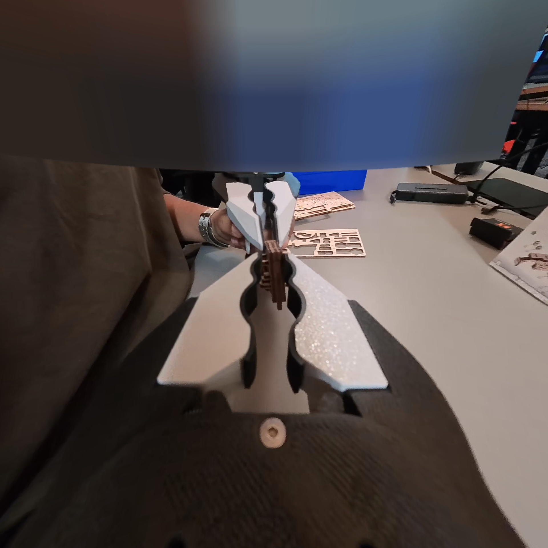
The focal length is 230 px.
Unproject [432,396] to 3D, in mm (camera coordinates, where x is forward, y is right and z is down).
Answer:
(61, 42, 32)

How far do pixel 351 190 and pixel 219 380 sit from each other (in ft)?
2.037

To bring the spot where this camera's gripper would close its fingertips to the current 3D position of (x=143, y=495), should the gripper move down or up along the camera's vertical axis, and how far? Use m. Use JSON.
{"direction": "down", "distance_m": 0.054}

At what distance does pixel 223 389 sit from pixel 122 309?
0.552 feet

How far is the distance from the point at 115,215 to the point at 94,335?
0.103m

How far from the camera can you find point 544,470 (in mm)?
149

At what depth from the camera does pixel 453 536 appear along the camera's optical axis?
38 millimetres

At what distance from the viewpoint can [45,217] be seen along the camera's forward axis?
0.147m

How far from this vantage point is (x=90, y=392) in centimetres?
19.0

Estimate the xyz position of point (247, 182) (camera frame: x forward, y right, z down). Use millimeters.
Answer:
(247, -29, -99)

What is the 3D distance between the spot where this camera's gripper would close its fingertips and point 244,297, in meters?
0.062

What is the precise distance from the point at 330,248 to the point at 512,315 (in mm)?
229

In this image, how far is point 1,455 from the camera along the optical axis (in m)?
0.117

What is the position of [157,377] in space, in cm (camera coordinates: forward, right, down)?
(6.5, -3.3, 2.9)

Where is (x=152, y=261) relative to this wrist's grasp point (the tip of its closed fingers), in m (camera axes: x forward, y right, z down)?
(0.137, -0.153, -0.001)

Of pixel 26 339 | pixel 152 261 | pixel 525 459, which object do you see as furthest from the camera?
pixel 152 261

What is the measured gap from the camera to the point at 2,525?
15.1cm

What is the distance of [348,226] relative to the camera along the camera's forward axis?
44.2 centimetres

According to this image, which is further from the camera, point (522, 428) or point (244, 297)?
point (522, 428)

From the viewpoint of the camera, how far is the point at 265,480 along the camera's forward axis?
0.142 feet

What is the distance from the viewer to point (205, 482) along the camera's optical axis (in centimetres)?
4.3

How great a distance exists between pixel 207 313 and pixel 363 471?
0.064 m

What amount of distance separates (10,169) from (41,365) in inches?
4.55

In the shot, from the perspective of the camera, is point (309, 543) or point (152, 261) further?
point (152, 261)

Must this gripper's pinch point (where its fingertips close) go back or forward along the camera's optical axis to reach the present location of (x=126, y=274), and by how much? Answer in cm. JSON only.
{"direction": "forward", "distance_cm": 4.3}

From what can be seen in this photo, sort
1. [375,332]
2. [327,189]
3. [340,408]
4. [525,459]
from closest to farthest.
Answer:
[340,408]
[375,332]
[525,459]
[327,189]
